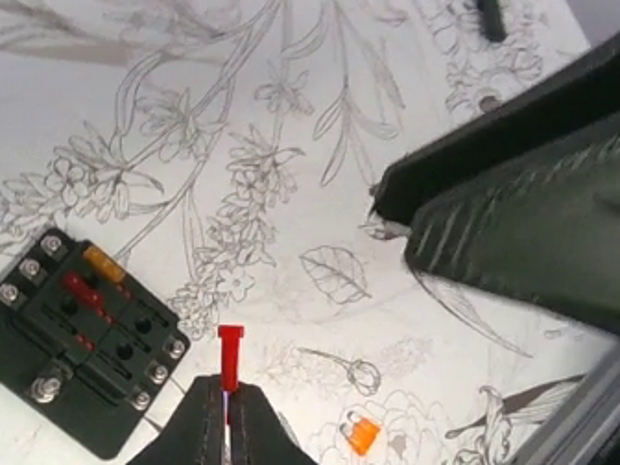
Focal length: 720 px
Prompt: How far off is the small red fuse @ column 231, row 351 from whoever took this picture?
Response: approx. 14.4 centimeters

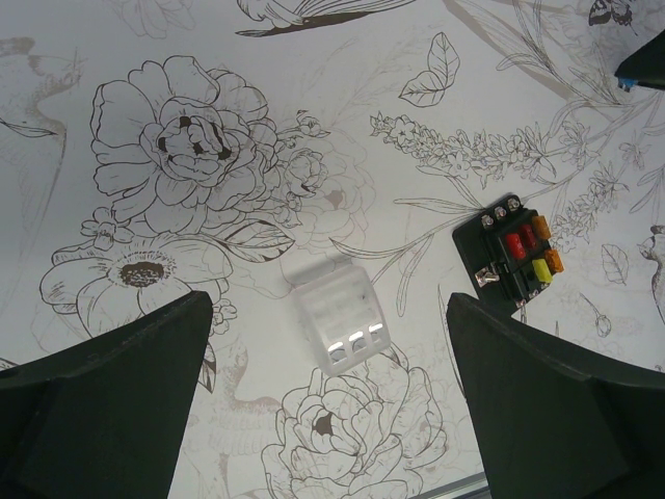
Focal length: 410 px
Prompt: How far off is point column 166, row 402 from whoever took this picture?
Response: approx. 11.0 centimeters

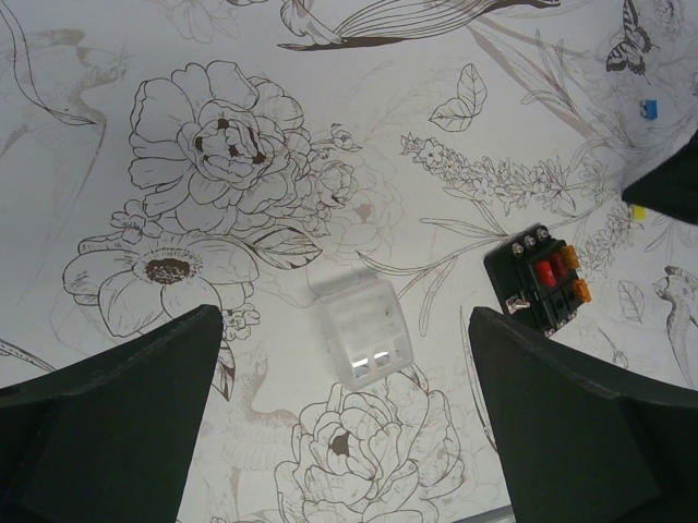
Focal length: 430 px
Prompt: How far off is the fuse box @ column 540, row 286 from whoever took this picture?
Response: approx. 32.3 centimeters

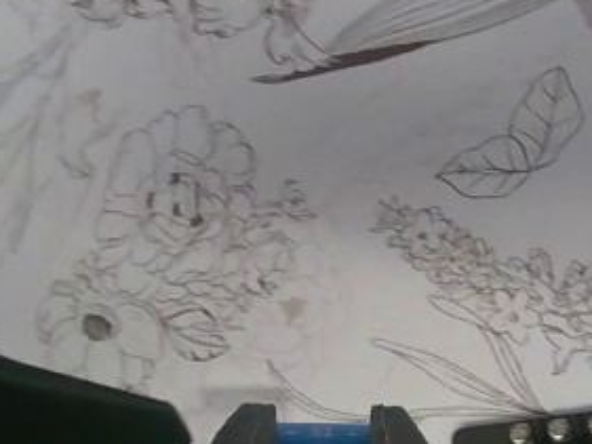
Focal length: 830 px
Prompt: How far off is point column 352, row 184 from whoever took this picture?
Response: approx. 38.1 centimeters

